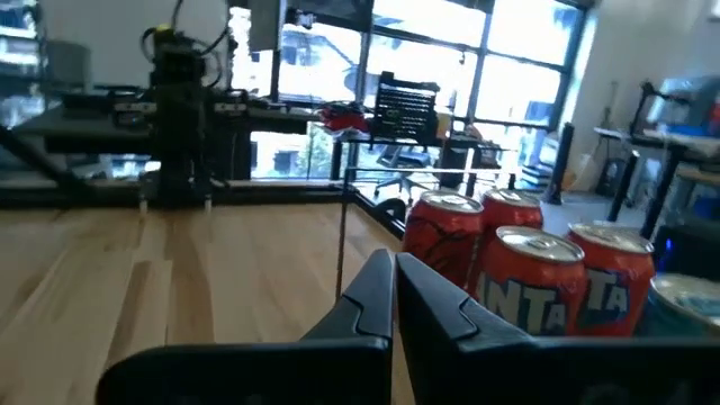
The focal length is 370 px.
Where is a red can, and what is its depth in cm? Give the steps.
Location: (443, 226)
Opposite edges: (407, 224), (475, 246)
Size in the image = √((475 − 407)² + (246 − 224)²) = 71 px
Actual size ≈ 5.7 cm
Distance from the camera = focal length × actual size / size in the image = 370 × 5.7 / 71 = 29.7 cm
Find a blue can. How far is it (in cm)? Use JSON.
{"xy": [681, 314], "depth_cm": 14.8}
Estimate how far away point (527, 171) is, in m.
4.848
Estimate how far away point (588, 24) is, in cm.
450.2
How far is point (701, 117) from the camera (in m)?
2.706
